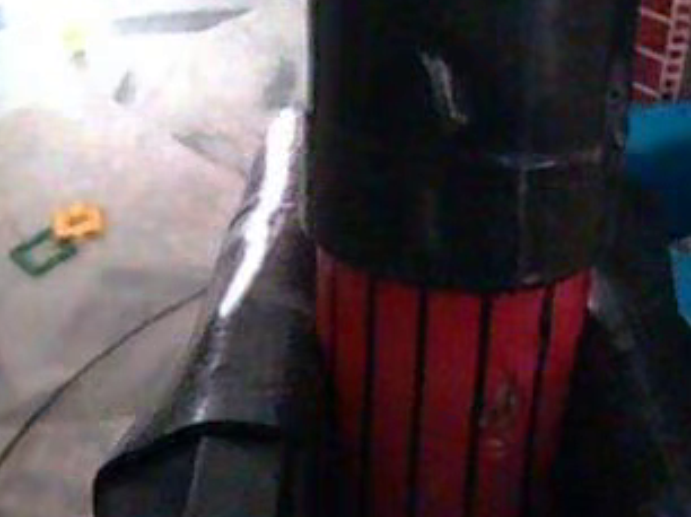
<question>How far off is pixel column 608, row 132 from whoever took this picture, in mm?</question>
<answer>Around 61 millimeters.</answer>
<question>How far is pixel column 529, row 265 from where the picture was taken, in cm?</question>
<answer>Around 6.0 centimeters.</answer>
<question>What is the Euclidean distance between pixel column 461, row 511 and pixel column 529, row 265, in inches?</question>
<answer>Around 0.8 inches.</answer>
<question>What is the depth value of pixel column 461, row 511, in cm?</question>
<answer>Around 6.9 centimeters.</answer>
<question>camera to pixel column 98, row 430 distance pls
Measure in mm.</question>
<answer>Around 1032 millimeters.</answer>
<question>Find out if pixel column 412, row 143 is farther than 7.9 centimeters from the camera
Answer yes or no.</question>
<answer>No.</answer>
